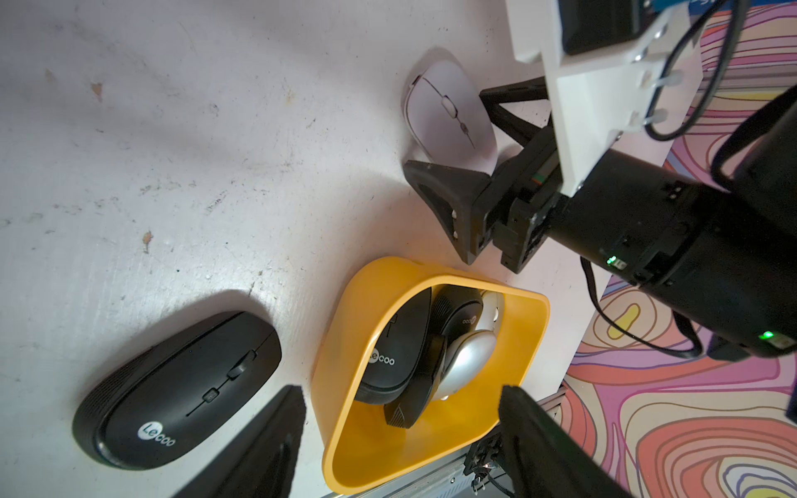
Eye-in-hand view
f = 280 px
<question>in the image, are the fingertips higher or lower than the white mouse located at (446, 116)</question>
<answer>In the image, the fingertips appear lower than the white mouse located at (446, 116).</answer>
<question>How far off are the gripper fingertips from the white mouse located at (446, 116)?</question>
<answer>Around 7.1 inches to the white mouse located at (446, 116).</answer>
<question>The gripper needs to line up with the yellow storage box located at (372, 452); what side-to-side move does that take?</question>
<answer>It's 0.9 inches to the left.</answer>
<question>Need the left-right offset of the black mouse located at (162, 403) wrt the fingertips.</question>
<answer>Looks like 4.7 inches to the left.</answer>
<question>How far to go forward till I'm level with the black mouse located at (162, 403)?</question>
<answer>It's 1.2 inches.</answer>
